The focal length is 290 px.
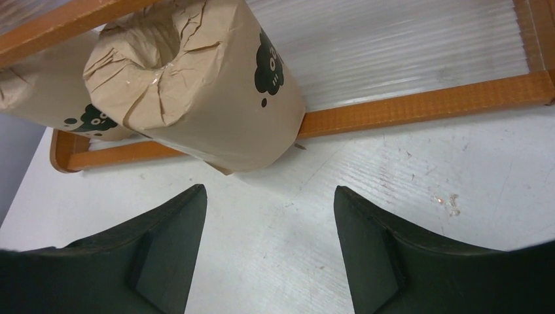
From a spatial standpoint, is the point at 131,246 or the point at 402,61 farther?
the point at 402,61

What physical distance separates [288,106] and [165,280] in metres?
0.144

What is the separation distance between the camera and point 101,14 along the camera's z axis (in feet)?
0.482

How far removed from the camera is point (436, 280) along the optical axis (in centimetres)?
5.6

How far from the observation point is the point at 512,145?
0.194 metres

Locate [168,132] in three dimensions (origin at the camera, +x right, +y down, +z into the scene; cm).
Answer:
(-5.6, -1.3, 15.0)

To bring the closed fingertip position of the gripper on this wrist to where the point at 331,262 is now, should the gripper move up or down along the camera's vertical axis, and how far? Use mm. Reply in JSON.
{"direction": "down", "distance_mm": 67}

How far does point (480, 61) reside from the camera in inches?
8.33

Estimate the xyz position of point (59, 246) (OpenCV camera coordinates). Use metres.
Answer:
(-0.282, 0.117, 0.366)

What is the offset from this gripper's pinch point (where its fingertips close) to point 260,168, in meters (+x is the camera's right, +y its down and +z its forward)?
(-0.009, -0.009, 0.079)

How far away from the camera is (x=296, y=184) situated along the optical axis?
0.252m

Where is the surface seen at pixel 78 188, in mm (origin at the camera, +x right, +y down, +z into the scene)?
(-261, 43, 373)

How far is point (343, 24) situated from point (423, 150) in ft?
0.448

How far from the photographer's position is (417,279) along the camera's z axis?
6.3 cm

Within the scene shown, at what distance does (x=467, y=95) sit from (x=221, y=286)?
0.832ft

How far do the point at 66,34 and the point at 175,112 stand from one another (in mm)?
88

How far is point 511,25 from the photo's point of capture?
20.8cm

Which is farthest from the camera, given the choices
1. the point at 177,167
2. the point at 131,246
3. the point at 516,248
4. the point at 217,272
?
the point at 177,167

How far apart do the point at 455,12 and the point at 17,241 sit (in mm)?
596

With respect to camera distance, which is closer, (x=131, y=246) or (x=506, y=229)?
(x=131, y=246)

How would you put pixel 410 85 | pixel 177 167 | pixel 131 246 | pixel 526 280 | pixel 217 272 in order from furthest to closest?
pixel 177 167
pixel 217 272
pixel 410 85
pixel 131 246
pixel 526 280

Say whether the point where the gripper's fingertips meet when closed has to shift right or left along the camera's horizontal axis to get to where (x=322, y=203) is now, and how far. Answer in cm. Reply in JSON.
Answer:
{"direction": "right", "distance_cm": 4.3}

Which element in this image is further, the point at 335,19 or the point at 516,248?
the point at 335,19

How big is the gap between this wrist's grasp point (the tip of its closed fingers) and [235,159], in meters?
0.059

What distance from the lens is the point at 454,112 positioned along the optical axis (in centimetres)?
19.3

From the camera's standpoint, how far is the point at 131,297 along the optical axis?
7.1cm

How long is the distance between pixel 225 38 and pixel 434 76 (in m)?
0.172
